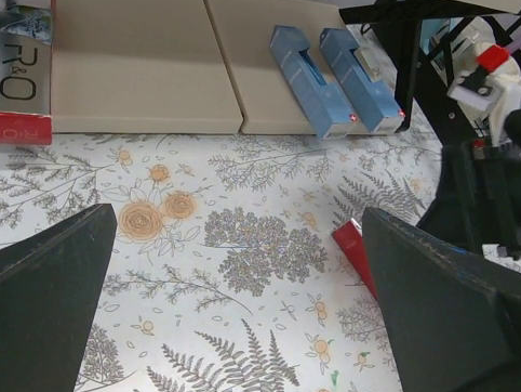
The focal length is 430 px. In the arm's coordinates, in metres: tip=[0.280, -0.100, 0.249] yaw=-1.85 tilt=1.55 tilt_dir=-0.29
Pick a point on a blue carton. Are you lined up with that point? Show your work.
Blue carton: pixel (325, 105)
Where the gripper would land, going straight down: (126, 362)
Gap right in the picture ~ 0.162 m
Gap up in the picture ~ 0.265 m
Picture right, in the arm's axes = (cos(yaw), sin(yaw)) = (cos(-1.85), sin(-1.85)) = (-0.276, -0.961)
Picture up, in the arm's axes = (-sin(yaw), cos(yaw)) = (0.961, -0.276)
Move = gap right * picture right + gap up * picture up = 0.162 * (-0.276, -0.961) + 0.265 * (0.961, -0.276) = (0.210, -0.229) m
Goal = tip + move = (0.280, -0.100) + (0.210, -0.229) = (0.490, -0.329) m
Distance to move = sqrt(0.210**2 + (-0.229)**2) = 0.311 m
Lined up (within 0.02 m)? 0.311 >= 0.02, so no
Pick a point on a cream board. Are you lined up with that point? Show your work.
Cream board: pixel (137, 63)
Where the gripper would land, going straight down: (126, 362)
Gap right in the picture ~ -0.044 m, after correcting for the viewing angle (in raw pixels, the point is right of the landing spot)
Gap up in the picture ~ 0.286 m
Picture right, in the arm's axes = (cos(yaw), sin(yaw)) = (cos(-1.85), sin(-1.85)) = (-0.276, -0.961)
Picture up, in the arm's axes = (-sin(yaw), cos(yaw)) = (0.961, -0.276)
Move = gap right * picture right + gap up * picture up = -0.044 * (-0.276, -0.961) + 0.286 * (0.961, -0.276) = (0.287, -0.037) m
Goal = tip + move = (0.280, -0.100) + (0.287, -0.037) = (0.567, -0.137) m
Distance to move = sqrt(0.287**2 + (-0.037)**2) = 0.289 m
Lined up (within 0.02 m)? 0.289 >= 0.02, so no
